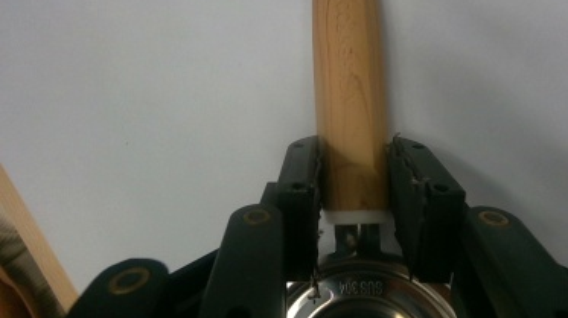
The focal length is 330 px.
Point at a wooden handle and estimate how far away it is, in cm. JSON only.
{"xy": [347, 67], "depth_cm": 9.6}
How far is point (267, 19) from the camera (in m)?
0.14
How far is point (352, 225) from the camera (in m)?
0.10
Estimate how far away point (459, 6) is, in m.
0.12
